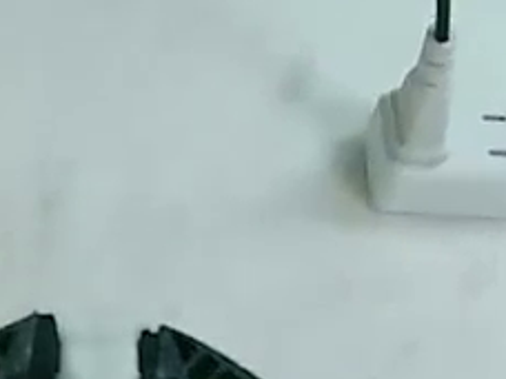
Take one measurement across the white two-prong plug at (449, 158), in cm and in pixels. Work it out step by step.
True size: about 3.9 cm
Edges: (397, 212), (502, 104)
Size in pixels = sqrt((502 - 397)^2 + (212 - 104)^2) = 151 px
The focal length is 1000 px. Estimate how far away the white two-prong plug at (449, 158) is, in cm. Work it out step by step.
Distance from the camera = focal length * true size / size in pixels = 1000 * 3.9 / 151 = 25.8 cm
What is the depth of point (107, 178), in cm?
27.4
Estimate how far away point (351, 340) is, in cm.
25.2
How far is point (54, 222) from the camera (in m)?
0.265
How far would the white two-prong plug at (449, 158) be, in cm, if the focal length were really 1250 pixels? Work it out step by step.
Distance from the camera = focal length * true size / size in pixels = 1250 * 3.9 / 151 = 32.3 cm
